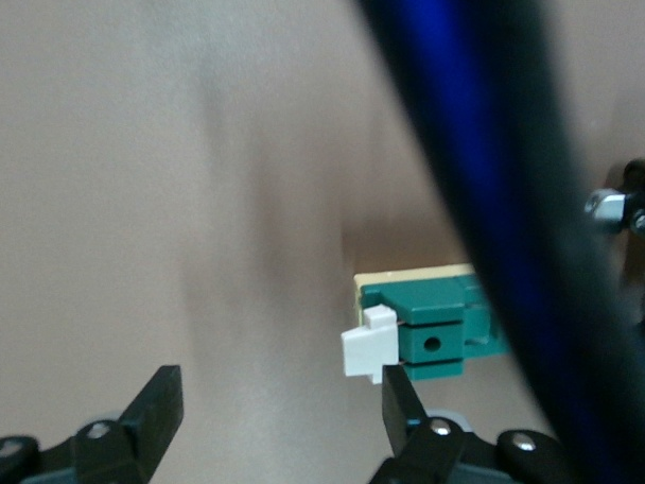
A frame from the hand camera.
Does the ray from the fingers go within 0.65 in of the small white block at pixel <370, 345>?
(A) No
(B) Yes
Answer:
(A)
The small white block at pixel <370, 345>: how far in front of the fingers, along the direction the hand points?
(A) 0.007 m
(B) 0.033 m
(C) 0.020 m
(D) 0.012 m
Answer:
(B)
